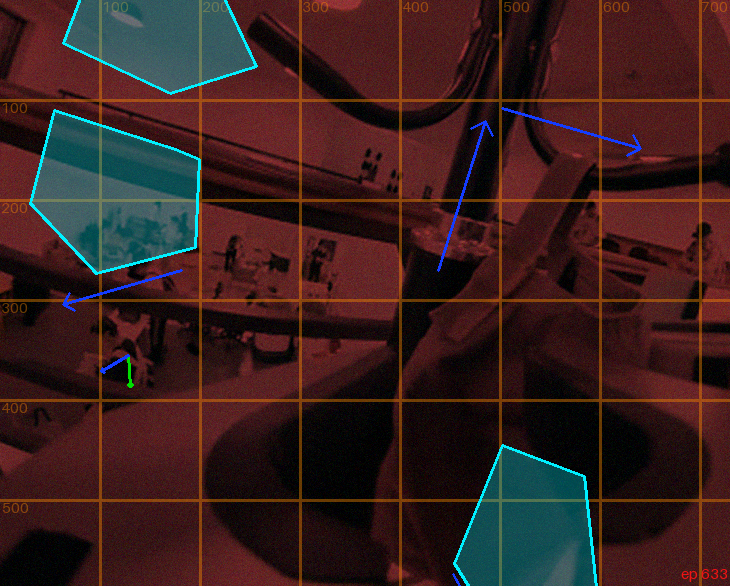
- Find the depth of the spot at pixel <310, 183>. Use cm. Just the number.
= 43.6
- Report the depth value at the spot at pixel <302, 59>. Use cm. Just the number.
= 11.9
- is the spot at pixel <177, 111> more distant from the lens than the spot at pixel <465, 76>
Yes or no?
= yes
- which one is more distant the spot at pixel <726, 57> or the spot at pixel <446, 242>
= spot at pixel <726, 57>
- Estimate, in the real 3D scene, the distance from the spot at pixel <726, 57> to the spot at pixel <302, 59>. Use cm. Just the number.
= 198.7
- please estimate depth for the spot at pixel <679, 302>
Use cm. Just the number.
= 81.9
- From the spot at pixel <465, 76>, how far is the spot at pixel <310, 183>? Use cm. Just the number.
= 32.9
